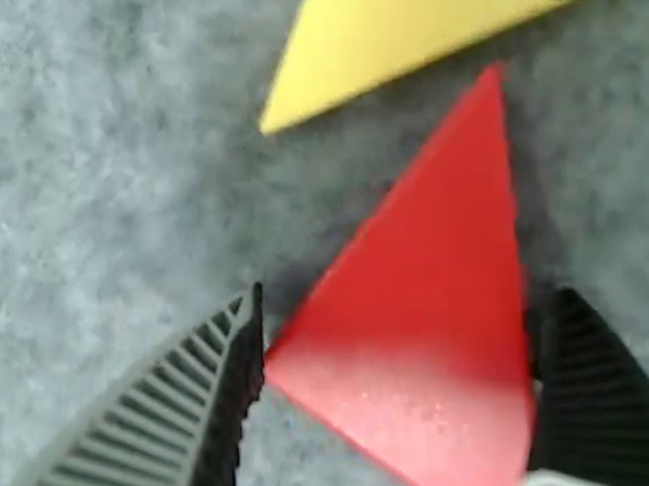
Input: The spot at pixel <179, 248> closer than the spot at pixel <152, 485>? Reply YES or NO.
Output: NO
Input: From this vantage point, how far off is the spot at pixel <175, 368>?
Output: 4.0 inches
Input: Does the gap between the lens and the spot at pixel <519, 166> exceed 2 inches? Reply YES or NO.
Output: YES
